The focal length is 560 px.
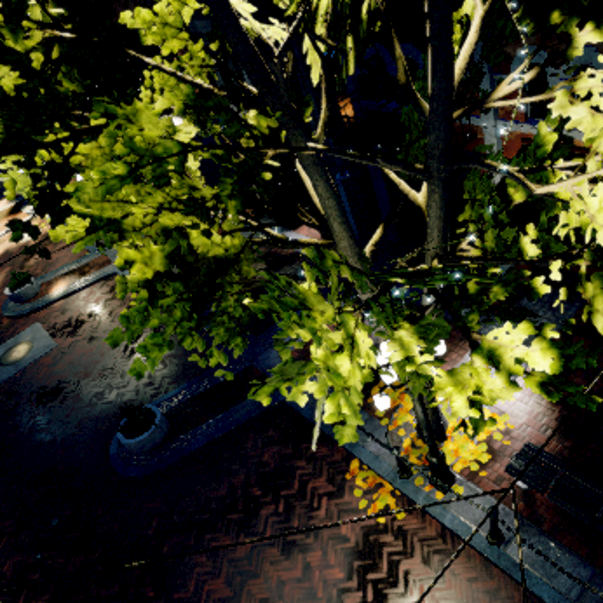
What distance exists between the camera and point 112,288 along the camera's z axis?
64.1ft

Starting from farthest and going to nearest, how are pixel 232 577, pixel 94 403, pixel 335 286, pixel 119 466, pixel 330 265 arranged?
pixel 94 403, pixel 119 466, pixel 232 577, pixel 335 286, pixel 330 265

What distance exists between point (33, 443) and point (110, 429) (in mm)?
2128

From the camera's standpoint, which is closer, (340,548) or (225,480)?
(340,548)

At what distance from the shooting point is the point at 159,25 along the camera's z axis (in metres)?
8.79

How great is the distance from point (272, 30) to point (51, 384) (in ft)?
39.3

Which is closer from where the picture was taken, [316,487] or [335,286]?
[335,286]

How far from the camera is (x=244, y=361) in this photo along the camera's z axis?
46.7ft

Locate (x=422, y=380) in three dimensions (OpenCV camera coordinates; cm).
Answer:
(117, 75, 521)

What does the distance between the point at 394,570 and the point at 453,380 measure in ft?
19.6

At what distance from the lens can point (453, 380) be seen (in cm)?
460

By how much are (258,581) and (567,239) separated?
313 inches

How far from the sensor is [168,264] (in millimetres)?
7015

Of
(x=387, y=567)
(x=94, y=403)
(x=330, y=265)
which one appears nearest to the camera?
(x=330, y=265)

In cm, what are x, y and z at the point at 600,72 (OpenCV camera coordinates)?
(301, -230, 528)

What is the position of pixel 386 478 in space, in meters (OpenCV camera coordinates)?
(1.63, 3.31, 10.37)

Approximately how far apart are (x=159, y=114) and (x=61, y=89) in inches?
44.1

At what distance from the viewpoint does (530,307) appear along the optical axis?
12.4 metres

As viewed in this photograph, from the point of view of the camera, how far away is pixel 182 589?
10321mm

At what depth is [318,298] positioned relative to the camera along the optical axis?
507 centimetres

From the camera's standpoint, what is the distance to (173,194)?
7510 mm

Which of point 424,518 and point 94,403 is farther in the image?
point 94,403

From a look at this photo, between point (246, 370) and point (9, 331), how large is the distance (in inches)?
387
